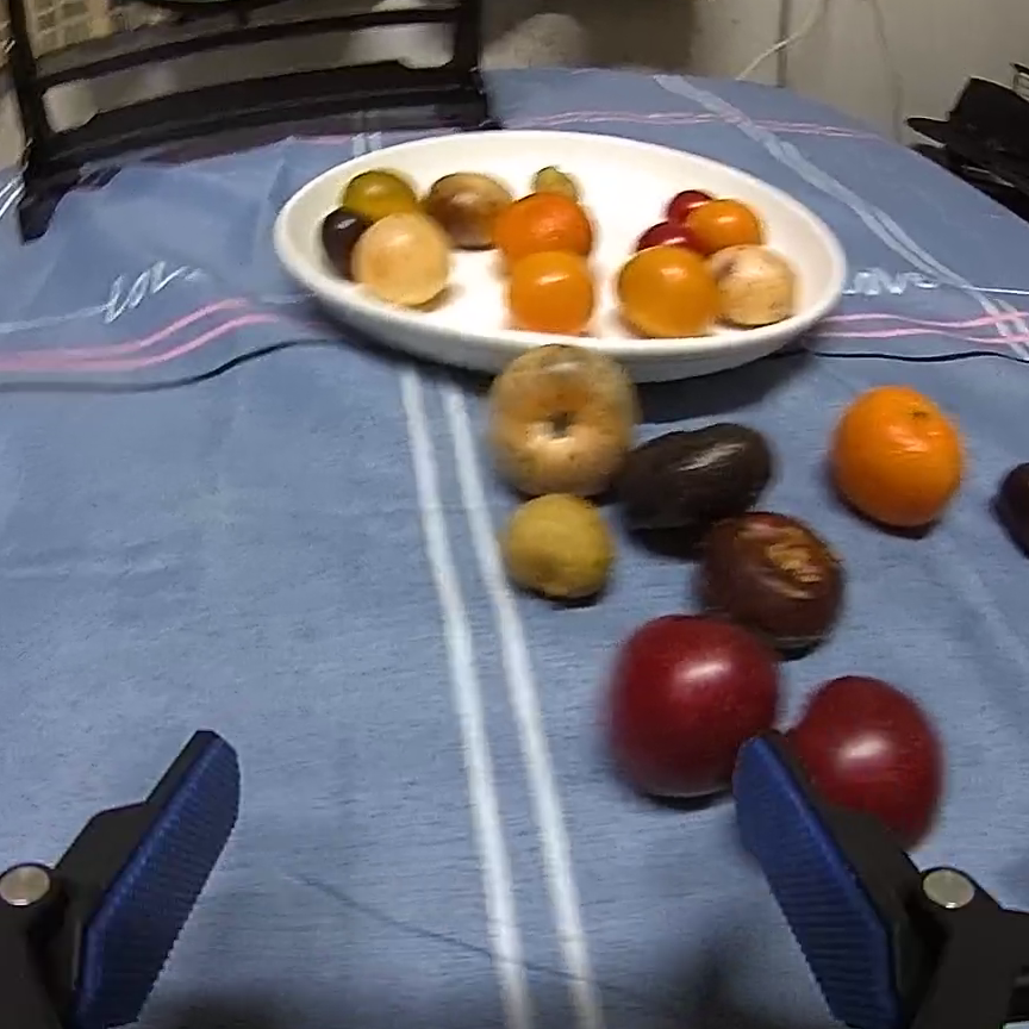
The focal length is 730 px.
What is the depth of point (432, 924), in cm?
13.3
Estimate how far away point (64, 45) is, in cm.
76.1
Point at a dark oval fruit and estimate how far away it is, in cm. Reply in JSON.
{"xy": [771, 572], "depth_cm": 17.3}
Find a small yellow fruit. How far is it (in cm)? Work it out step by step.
Pixel: (559, 550)
Endpoints: (501, 547), (612, 547)
Span in the image = 612 - 501 = 111 px
Physical span ≈ 2.8 cm
Distance = focal length * physical span / span in the image = 730 * 2.8 / 111 = 18.4 cm
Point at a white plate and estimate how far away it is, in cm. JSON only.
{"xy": [625, 179], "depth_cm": 38.3}
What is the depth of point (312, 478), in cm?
22.5
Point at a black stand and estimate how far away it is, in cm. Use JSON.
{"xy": [447, 93], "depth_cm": 49.5}
